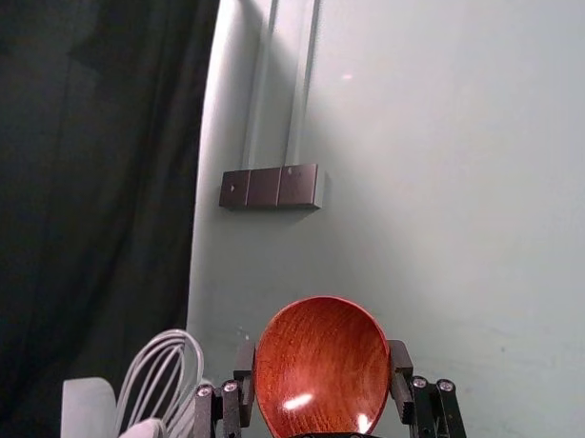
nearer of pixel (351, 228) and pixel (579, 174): pixel (579, 174)
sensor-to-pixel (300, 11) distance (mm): 930
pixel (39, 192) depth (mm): 710
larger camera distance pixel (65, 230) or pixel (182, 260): pixel (182, 260)
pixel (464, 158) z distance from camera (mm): 653
